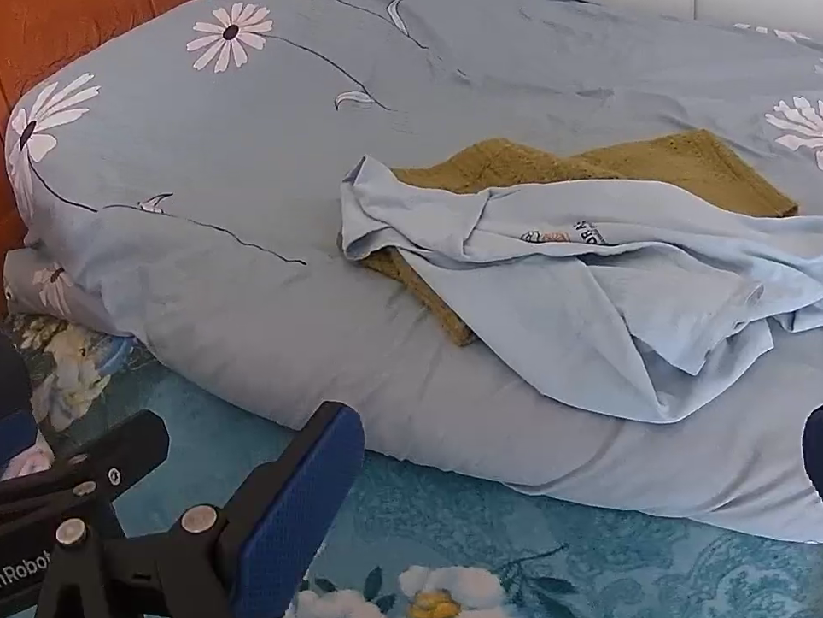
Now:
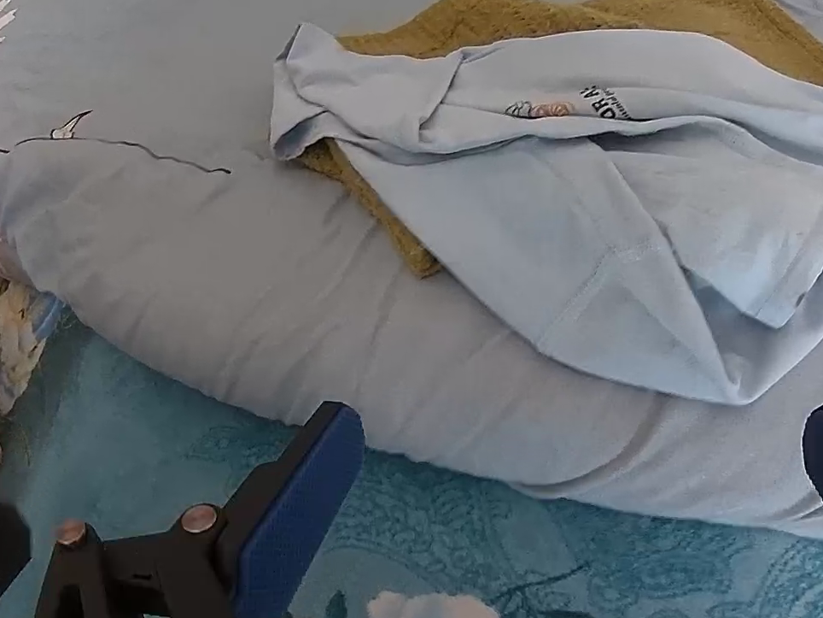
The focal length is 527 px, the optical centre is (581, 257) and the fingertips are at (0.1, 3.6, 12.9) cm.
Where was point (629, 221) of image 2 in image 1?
[599, 308]
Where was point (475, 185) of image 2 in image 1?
[500, 285]
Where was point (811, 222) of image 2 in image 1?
[718, 307]
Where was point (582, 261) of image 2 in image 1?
[569, 334]
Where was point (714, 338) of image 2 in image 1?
[651, 380]
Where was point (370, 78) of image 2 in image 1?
[419, 205]
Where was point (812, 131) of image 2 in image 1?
[729, 249]
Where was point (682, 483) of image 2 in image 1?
[630, 482]
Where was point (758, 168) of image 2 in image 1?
[686, 275]
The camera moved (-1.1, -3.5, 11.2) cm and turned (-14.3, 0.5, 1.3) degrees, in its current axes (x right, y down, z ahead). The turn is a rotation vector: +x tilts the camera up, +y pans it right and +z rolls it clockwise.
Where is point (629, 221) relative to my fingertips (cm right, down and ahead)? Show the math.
Match in image 1: (599, 308)
Lens distortion: small
With the camera's turn undone = (599, 308) rotated by (14.3, -0.5, -1.3) degrees = (594, 175)
Shift in y = 175 − 221 = -46 px
Pixels from centre = 175 − 257 = -82 px
Depth = (focal length × move down − pixels from centre × move ahead) ÷ shift = (527 × (-3.5) − (-82) × 11.2) ÷ (-46) = (-1844.5 − (-918.4)) ÷ (-46) = -926.1 ÷ (-46) = 20.1 cm
Right of the camera = (x − centre x) × depth ÷ focal length = (629 − 581) × 20.1 ÷ 527 = 1.8 cm
Down from the camera = (y − centre y) × depth ÷ focal length = (221 − 257) × 20.1 ÷ 527 = -1.4 cm
Offset = (right, down, depth) − fingertips = (1.8, -1.4, 20.1) − (0.1, 3.6, 12.9) = (1.7, -5.0, 7.2) cm
Between the fingers? no
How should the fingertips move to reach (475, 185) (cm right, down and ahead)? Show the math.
Match in image 1: (500, 285)
Lens distortion: small
With the camera's turn undone = (500, 285) rotated by (14.3, -0.5, -1.3) degrees = (493, 154)
Shift in y = 154 − 185 = -31 px
Pixels from centre = 154 − 257 = -103 px
Depth = (focal length × move down − pixels from centre × move ahead) ÷ shift = (527 × (-3.5) − (-103) × 11.2) ÷ (-31) = (-1844.5 − (-1153.6)) ÷ (-31) = -690.9 ÷ (-31) = 22.3 cm
Right of the camera = (x − centre x) × depth ÷ focal length = (475 − 581) × 22.3 ÷ 527 = -4.5 cm
Down from the camera = (y − centre y) × depth ÷ focal length = (185 − 257) × 22.3 ÷ 527 = -3.0 cm
Offset = (right, down, depth) − fingertips = (-4.5, -3.0, 22.3) − (0.1, 3.6, 12.9) = (-4.6, -6.6, 9.4) cm
Between the fingers? no
